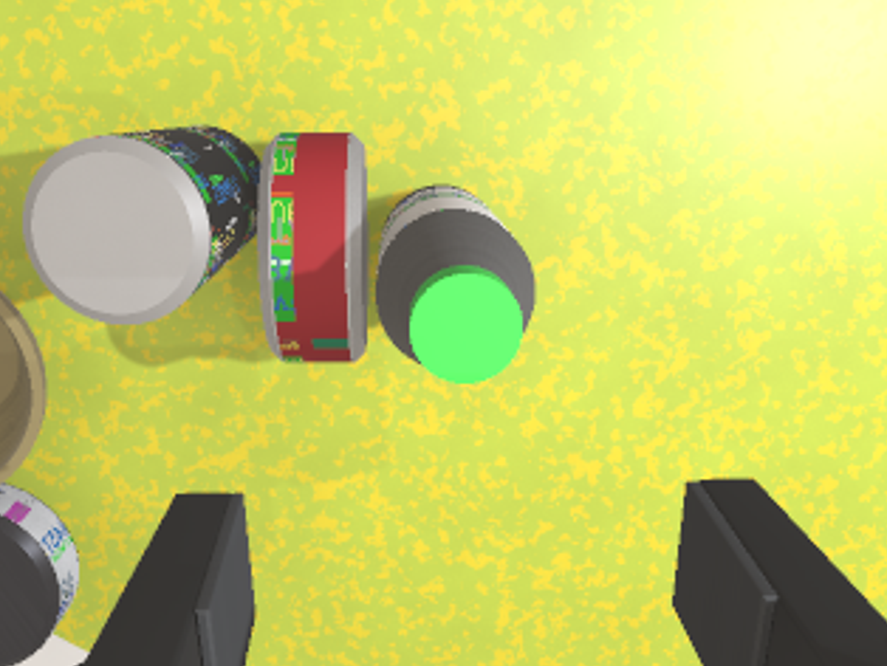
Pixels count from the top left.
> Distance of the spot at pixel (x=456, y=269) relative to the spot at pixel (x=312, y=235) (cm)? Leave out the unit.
7.6
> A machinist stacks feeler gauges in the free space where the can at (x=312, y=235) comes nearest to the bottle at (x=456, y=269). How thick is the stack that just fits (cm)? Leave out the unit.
0.5
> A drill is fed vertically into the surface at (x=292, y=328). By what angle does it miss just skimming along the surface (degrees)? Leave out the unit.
58
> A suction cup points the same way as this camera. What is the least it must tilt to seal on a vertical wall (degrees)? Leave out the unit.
76
